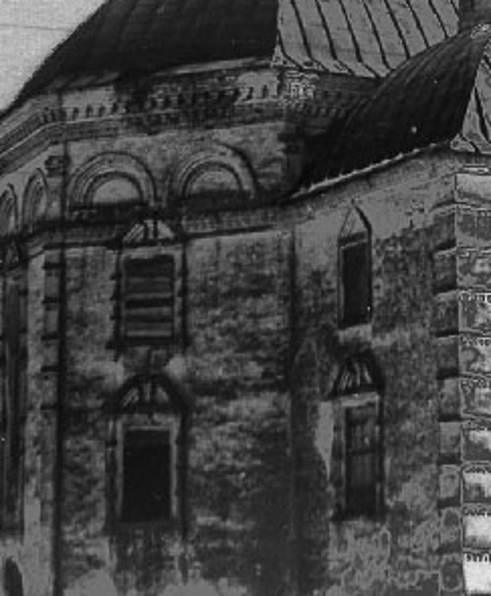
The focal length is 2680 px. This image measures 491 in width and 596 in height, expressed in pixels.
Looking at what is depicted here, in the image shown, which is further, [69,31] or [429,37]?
[429,37]

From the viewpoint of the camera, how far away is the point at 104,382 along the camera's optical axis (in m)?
20.8

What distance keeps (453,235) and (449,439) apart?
4.59ft

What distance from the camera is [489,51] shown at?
1921cm

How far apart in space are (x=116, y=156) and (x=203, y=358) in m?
1.85

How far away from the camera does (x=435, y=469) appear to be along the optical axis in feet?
60.4

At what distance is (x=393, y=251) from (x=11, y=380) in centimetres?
386

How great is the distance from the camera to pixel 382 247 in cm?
1918

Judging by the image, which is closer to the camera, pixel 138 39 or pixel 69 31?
pixel 69 31

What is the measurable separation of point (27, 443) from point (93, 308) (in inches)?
46.1

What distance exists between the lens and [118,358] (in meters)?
20.8

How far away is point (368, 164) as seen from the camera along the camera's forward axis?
63.4 feet

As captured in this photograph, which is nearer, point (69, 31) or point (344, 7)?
point (69, 31)

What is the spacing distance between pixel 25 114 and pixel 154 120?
1.28 meters

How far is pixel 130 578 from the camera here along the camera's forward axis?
67.1ft

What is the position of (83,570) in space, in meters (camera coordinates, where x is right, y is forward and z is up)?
(-1.23, 20.63, -2.08)

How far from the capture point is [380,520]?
1898cm

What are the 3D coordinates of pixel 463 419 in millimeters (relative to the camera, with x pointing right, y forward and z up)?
(1483, 18202, -824)

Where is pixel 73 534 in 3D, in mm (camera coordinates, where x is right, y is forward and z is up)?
(-1309, 20637, -1803)

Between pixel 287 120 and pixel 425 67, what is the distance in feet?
4.56

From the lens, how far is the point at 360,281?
19562mm
